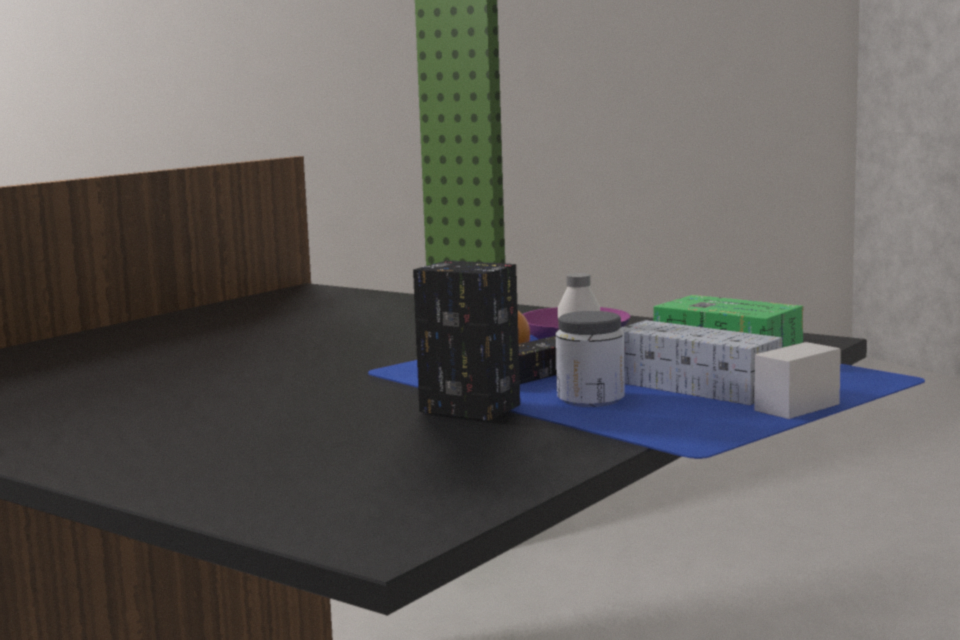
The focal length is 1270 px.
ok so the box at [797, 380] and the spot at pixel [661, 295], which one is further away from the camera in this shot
The spot at pixel [661, 295].
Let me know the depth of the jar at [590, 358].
4.7 feet.
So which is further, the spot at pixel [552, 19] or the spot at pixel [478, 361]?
The spot at pixel [552, 19].
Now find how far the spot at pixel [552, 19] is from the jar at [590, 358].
9.7 feet.
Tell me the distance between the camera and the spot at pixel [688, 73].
14.8 feet.
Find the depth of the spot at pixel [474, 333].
4.6 feet.
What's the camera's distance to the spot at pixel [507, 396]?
4.8 feet.
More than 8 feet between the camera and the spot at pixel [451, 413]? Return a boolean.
False
